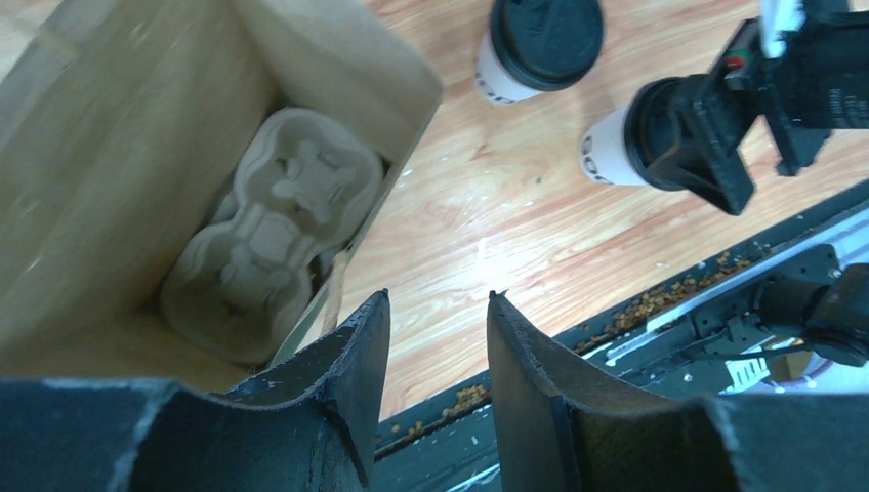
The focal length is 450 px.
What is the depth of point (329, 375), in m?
0.080
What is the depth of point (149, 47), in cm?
17.0
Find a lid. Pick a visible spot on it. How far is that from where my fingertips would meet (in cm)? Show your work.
Where the fingertips would meet: pixel (438, 302), depth ≈ 14.9 cm
Lid: pixel (547, 31), depth ≈ 31.8 cm
Forward = object depth - fingertip depth = 31.8 - 14.9 = 16.9 cm
Right of the fingertips ≈ 7.7 cm
Down from the fingertips ≈ -17.6 cm
Total distance = √(forward² + right² + down²) = √(16.9² + 7.7² + (-17.6)²) = 25.6 cm
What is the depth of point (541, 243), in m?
0.453
